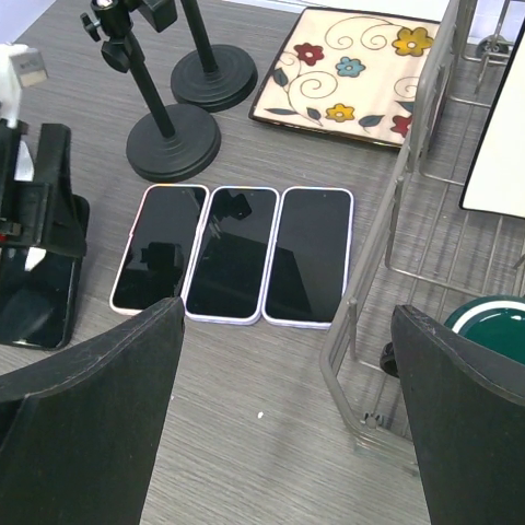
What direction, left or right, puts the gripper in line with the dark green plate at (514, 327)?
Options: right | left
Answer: right
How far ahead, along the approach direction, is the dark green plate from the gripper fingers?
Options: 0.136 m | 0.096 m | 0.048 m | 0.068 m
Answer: 0.048 m
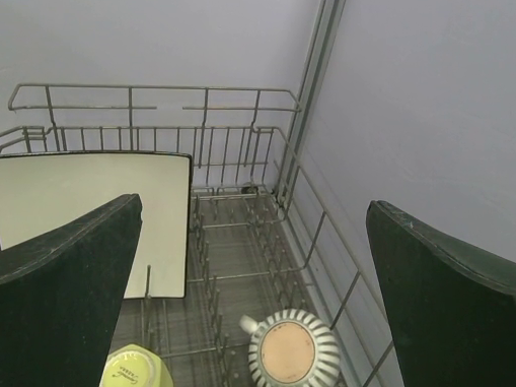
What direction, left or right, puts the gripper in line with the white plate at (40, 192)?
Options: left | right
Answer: left
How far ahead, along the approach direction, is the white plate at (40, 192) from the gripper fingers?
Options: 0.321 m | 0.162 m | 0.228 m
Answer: 0.162 m
